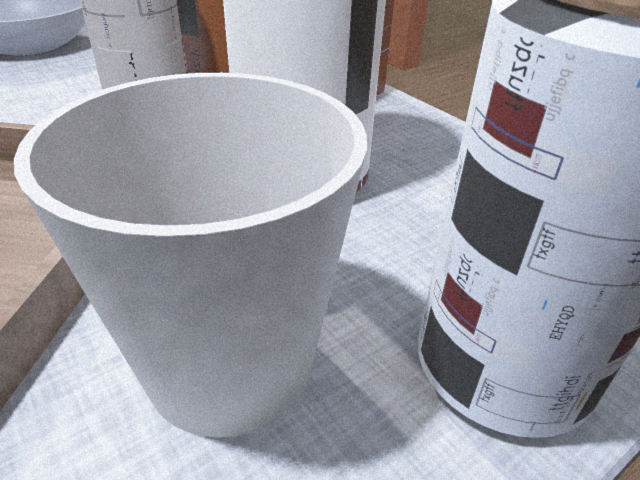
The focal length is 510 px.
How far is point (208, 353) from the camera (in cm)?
12.1
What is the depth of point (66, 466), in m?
0.147
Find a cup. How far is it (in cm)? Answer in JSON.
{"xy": [210, 284], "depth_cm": 10.2}
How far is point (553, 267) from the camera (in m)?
0.114
